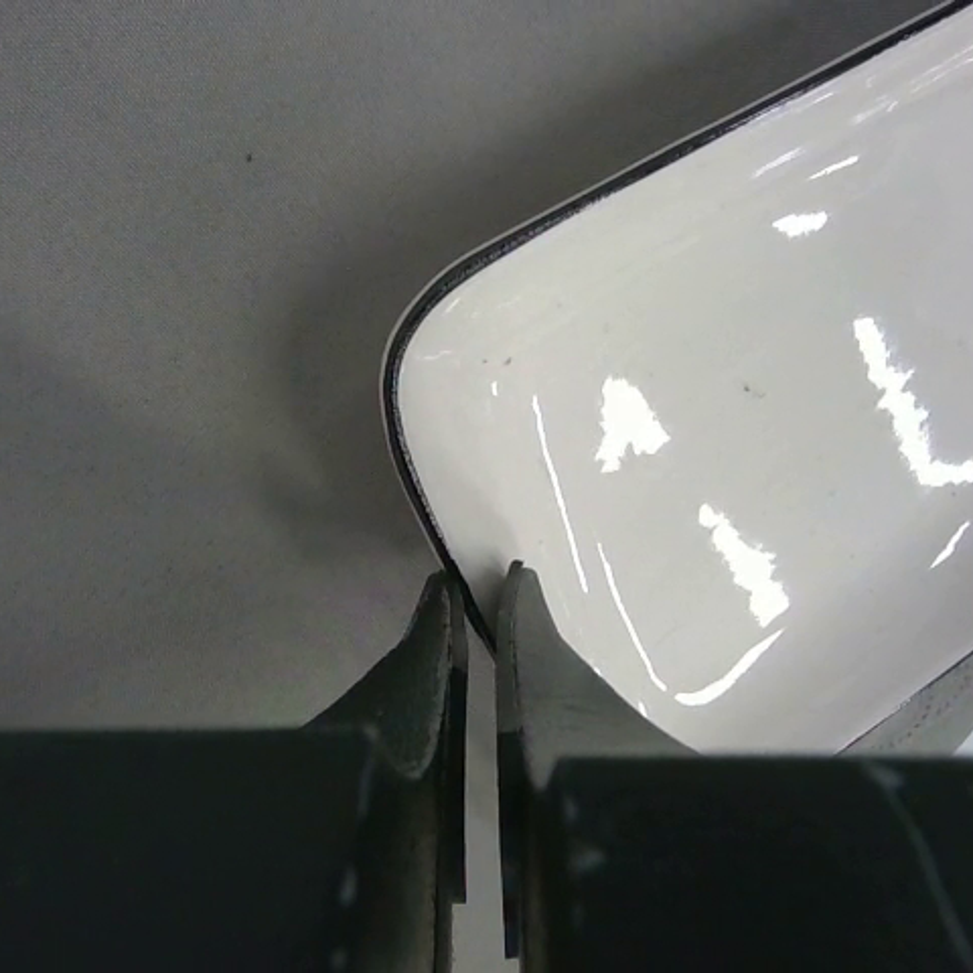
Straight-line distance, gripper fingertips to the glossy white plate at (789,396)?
8.8 cm
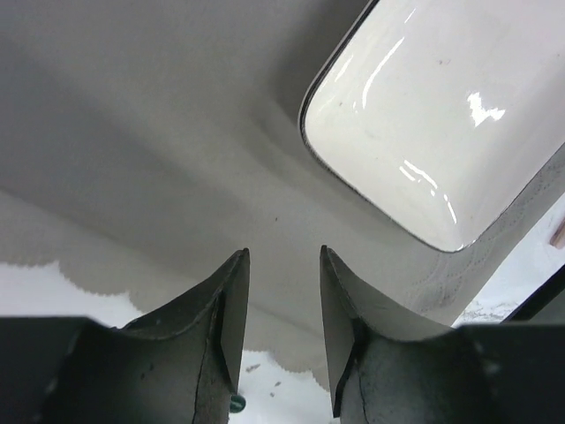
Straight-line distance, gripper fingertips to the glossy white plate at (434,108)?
11.2 cm
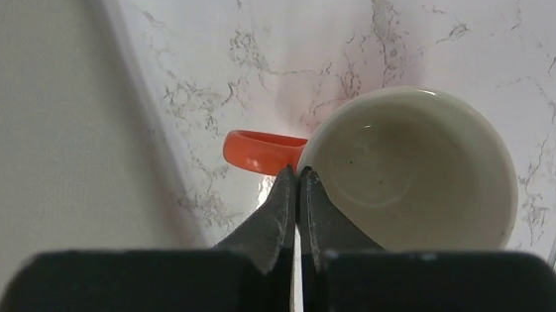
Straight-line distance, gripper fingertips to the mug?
7.2 cm
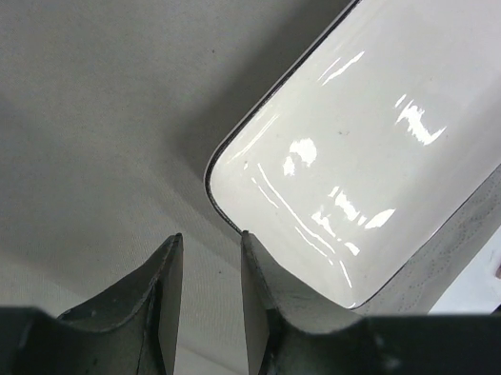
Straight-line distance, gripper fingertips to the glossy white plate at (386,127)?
14.1 cm
